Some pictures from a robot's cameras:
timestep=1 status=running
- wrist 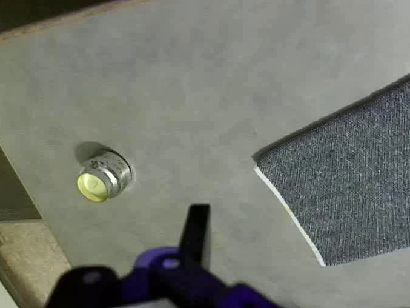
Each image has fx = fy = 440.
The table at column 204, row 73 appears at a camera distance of 64.3 centimetres.
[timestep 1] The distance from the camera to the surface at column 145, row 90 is 69.5 centimetres.
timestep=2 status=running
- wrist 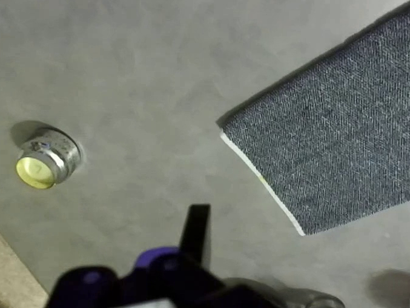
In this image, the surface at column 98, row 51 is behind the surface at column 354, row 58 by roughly 8.6 centimetres.
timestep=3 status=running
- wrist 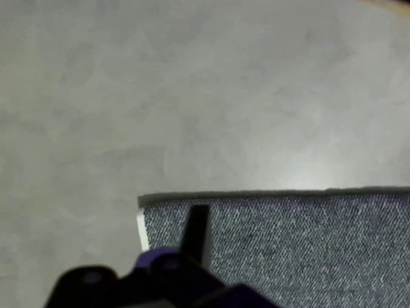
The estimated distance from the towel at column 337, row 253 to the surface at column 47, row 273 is 33.5 centimetres.
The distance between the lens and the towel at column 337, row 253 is 46.3 centimetres.
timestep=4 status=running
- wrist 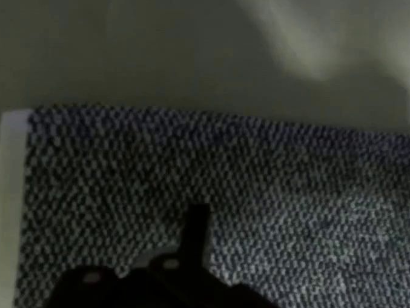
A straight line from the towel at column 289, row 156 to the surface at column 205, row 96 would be 4.2 centimetres long.
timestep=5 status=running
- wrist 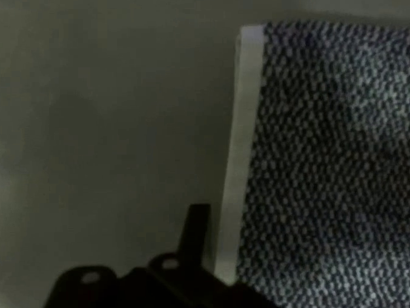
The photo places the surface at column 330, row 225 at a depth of 16.3 centimetres.
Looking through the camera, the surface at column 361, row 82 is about 16.2 centimetres away.
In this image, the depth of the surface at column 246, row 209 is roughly 16.4 centimetres.
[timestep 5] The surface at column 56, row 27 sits 16.8 centimetres from the camera.
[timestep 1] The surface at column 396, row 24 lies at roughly 51.7 centimetres from the camera.
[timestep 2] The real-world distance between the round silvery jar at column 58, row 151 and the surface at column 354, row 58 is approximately 42.0 centimetres.
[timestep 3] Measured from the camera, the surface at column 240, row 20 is 42.1 centimetres away.
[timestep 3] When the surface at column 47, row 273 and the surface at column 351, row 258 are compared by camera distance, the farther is the surface at column 47, row 273.
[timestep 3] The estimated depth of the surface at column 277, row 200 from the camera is 46.1 centimetres.
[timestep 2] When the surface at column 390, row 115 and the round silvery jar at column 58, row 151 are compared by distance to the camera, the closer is the surface at column 390, row 115.
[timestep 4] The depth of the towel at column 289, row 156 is 18.0 centimetres.
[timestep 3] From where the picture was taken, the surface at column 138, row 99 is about 46.0 centimetres away.
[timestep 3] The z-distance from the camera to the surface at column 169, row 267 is 11.3 centimetres.
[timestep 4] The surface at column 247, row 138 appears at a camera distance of 17.7 centimetres.
